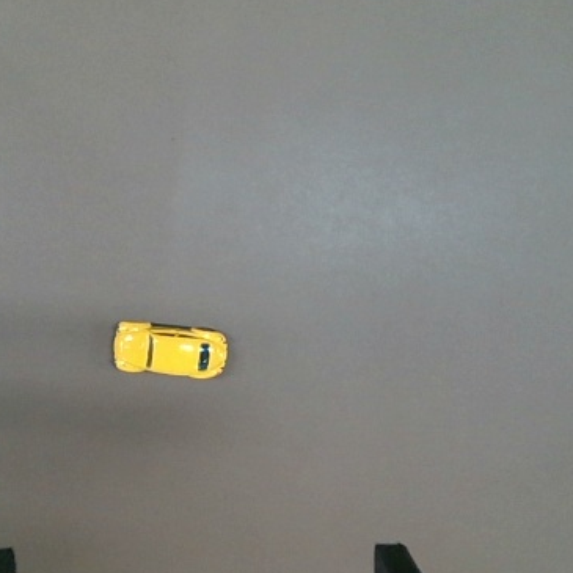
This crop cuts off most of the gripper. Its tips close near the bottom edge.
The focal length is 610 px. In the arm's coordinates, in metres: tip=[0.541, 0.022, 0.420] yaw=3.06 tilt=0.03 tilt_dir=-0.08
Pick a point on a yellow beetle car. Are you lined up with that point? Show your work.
Yellow beetle car: at (173, 350)
Spot straight below the gripper: (237, 344)
Error right in the picture: about -0.057 m
Error up in the picture: about -0.001 m
Picture right, in the arm's axes = (cos(yaw), sin(yaw)) = (cos(3.06), sin(3.06)) = (-0.997, 0.082)
Picture up, in the arm's axes = (-sin(yaw), cos(yaw)) = (-0.082, -0.997)
Move = error right * picture right + error up * picture up = -0.057 * (-0.997, 0.082) + (-0.001) * (-0.082, -0.997) = (0.057, -0.004) m
Goal = tip + move = (0.541, 0.022) + (0.057, -0.004) = (0.598, 0.018) m
Distance to move = sqrt(0.057^2 + (-0.004)^2) = 0.057 m
Lined up (within 0.02 m)? 0.057 >= 0.02, so no
